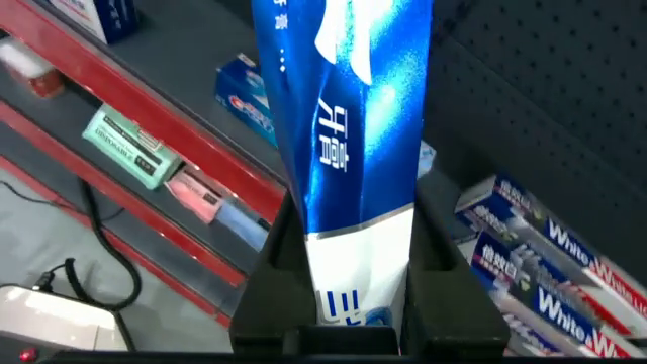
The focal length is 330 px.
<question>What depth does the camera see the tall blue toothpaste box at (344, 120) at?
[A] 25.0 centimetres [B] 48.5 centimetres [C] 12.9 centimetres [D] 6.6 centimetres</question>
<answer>[D] 6.6 centimetres</answer>
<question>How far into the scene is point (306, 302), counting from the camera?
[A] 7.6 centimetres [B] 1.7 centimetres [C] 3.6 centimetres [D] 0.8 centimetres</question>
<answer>[A] 7.6 centimetres</answer>
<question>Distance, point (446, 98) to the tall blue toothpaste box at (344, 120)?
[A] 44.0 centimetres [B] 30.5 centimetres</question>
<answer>[A] 44.0 centimetres</answer>
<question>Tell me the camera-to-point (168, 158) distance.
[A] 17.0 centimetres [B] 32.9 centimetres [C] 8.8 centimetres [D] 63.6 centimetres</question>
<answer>[D] 63.6 centimetres</answer>
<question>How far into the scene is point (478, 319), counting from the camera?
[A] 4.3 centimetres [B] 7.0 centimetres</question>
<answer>[B] 7.0 centimetres</answer>
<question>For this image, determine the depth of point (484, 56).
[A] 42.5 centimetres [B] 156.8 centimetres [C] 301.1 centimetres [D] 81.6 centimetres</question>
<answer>[A] 42.5 centimetres</answer>
